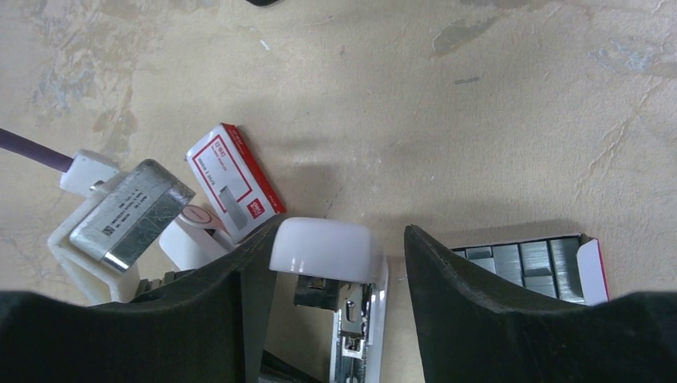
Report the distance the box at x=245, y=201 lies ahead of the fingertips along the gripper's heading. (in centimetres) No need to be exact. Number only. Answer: 5
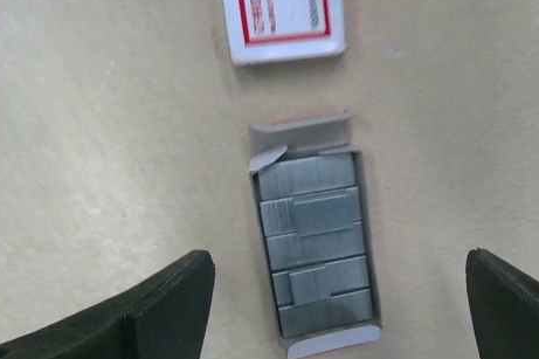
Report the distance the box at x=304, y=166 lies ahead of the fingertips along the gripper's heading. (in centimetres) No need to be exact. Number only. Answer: 4
